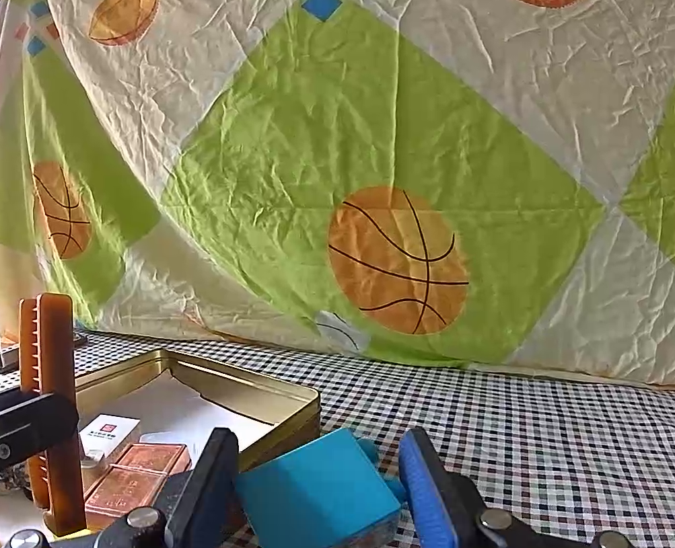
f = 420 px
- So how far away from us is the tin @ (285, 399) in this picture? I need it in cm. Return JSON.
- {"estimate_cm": 32}
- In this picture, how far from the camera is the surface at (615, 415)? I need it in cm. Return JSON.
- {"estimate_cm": 34}
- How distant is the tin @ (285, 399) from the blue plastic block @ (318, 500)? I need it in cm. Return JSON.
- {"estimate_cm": 23}
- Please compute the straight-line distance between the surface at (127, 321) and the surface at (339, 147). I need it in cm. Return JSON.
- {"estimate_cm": 38}
